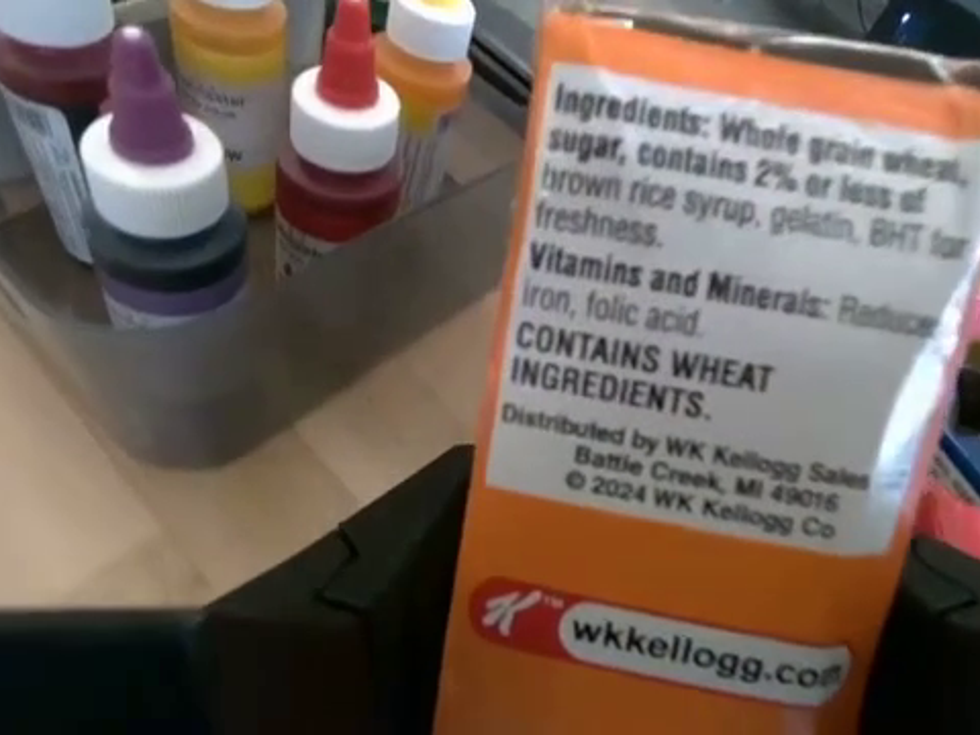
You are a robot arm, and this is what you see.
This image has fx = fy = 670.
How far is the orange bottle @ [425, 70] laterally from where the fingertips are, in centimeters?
left by 5.1
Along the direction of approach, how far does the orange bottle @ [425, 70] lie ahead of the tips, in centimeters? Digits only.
14.0
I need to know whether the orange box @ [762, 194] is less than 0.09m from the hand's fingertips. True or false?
true
